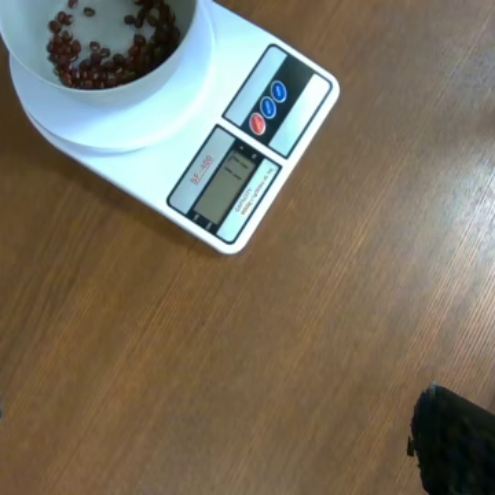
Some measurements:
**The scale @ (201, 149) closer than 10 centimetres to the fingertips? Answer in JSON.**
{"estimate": false}

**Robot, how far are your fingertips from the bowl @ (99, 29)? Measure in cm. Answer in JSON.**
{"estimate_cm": 28.8}

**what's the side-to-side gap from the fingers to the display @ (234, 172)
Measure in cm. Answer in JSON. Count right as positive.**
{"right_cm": 1.6}

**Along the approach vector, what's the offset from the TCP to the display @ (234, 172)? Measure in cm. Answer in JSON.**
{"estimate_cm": 23.5}

